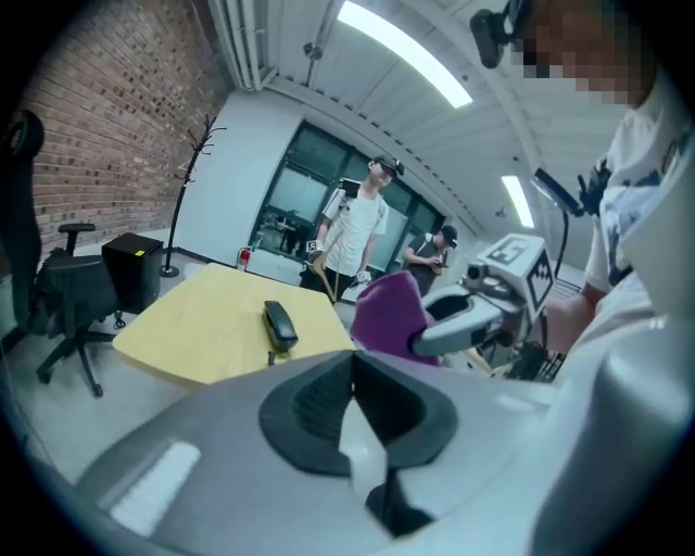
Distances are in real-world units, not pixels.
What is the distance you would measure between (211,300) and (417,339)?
1.822 feet

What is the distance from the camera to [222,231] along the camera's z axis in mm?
1918

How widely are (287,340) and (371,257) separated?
9.566ft

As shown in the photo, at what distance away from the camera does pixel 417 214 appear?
128.21 inches

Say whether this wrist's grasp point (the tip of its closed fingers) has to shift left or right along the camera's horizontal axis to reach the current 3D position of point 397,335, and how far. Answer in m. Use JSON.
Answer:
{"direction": "right", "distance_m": 0.038}

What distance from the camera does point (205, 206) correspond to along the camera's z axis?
1729 mm

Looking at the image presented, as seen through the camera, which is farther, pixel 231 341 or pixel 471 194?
pixel 471 194

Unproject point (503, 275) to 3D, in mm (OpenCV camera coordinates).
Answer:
(175, 4, 148)

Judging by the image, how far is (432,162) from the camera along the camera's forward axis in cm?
226.1

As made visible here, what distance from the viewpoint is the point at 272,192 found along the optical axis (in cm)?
226.3

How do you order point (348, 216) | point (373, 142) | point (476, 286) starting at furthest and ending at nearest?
point (373, 142), point (348, 216), point (476, 286)

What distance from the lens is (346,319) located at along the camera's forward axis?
7.833ft

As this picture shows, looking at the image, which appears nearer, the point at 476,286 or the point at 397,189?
the point at 476,286

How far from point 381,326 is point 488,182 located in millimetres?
3156

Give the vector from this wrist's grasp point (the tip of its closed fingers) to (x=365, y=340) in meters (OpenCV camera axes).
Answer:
(0.007, 0.016, 0.047)

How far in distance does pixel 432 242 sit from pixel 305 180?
211.9 centimetres

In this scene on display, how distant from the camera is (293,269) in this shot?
2.458 m

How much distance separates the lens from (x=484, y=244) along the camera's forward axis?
151.03 inches

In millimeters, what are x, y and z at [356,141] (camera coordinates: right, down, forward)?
(101, -2096, 2232)

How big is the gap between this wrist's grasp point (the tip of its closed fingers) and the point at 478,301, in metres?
0.145

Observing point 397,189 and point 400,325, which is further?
point 397,189

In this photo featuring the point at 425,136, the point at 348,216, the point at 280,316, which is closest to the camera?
the point at 280,316

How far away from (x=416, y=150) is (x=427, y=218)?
1.571m

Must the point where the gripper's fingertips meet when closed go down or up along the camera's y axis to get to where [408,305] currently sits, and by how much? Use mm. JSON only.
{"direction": "up", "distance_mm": 22}

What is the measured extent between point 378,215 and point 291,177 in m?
1.897

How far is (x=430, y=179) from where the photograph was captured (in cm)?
263.3

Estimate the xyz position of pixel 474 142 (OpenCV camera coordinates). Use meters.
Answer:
(1.536, -1.608, 1.425)
